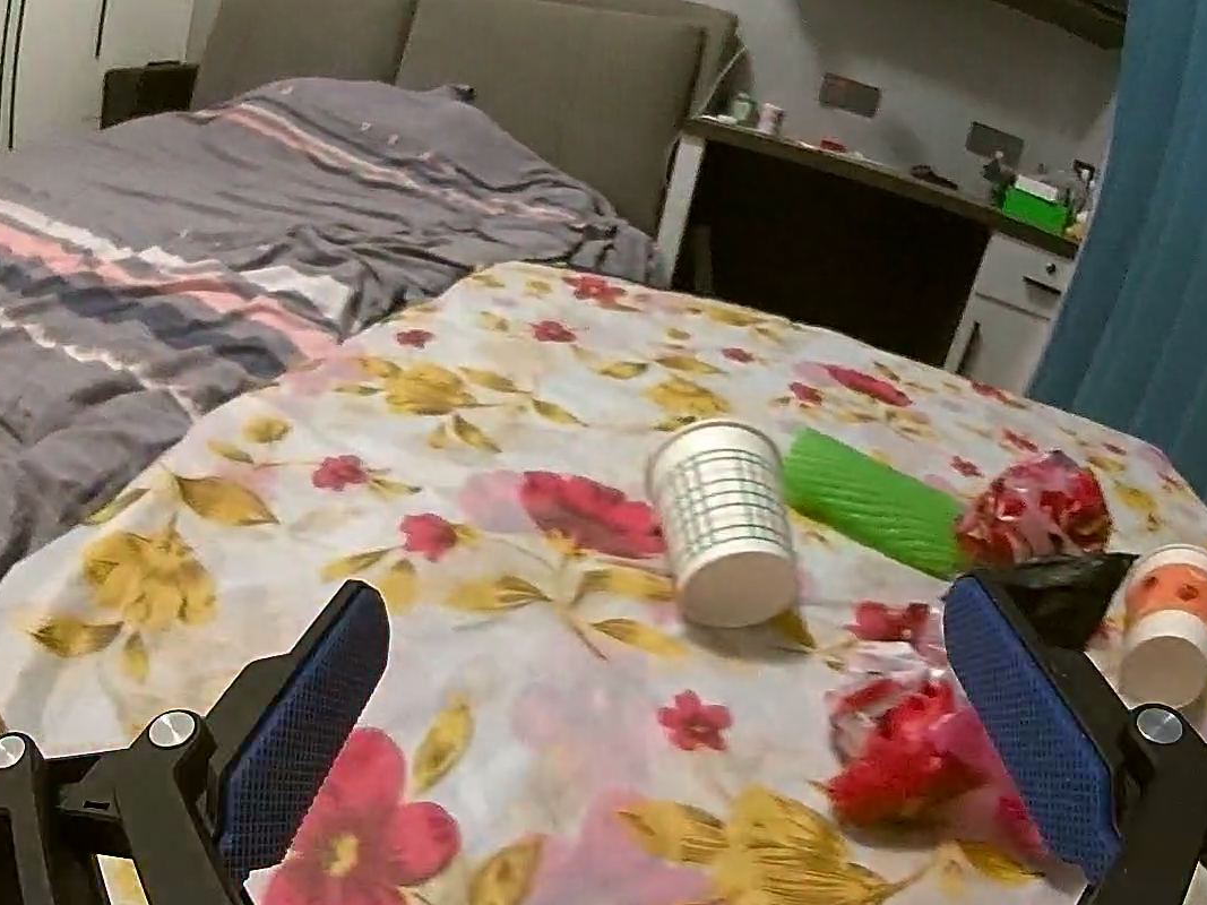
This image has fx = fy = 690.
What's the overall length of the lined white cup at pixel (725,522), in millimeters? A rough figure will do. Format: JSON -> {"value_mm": 99}
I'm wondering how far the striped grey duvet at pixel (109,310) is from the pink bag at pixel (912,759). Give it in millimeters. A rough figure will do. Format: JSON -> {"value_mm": 872}
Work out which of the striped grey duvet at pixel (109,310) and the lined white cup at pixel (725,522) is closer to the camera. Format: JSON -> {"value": "lined white cup"}
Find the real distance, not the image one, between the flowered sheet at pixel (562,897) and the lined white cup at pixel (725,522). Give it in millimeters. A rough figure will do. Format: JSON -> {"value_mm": 164}
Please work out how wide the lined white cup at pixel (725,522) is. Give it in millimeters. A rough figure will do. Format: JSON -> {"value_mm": 55}
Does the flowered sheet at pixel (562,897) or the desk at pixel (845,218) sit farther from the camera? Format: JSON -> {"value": "desk"}
